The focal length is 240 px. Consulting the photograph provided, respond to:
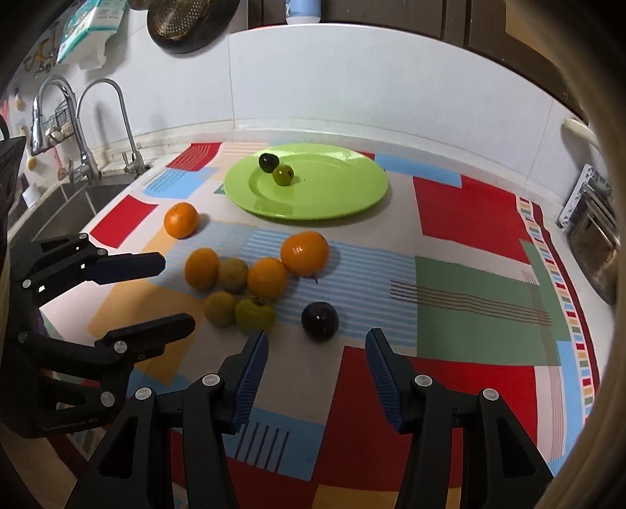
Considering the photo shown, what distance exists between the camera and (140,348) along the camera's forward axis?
0.292ft

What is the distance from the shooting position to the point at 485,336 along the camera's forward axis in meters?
0.16

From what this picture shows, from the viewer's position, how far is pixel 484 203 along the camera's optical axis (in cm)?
30.2

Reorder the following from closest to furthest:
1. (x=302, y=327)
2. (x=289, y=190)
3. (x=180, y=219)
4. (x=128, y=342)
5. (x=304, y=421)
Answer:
(x=128, y=342)
(x=304, y=421)
(x=302, y=327)
(x=180, y=219)
(x=289, y=190)

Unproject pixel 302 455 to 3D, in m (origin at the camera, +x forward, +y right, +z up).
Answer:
(0.111, -0.008, -0.110)

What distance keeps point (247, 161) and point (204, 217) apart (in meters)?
0.12

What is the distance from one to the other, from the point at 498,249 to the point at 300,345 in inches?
10.30

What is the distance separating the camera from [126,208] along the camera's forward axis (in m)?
0.27

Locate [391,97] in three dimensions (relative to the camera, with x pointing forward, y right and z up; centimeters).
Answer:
(29.3, 11.5, 26.7)

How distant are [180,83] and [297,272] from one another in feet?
1.55

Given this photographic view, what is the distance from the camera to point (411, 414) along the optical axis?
63mm

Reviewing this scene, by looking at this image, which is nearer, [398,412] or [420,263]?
[398,412]

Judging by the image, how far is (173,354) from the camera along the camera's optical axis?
148 mm

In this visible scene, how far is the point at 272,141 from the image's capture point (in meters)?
0.38

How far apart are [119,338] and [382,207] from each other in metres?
0.28

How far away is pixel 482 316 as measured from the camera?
0.18m

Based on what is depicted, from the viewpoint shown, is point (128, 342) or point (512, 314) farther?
point (512, 314)
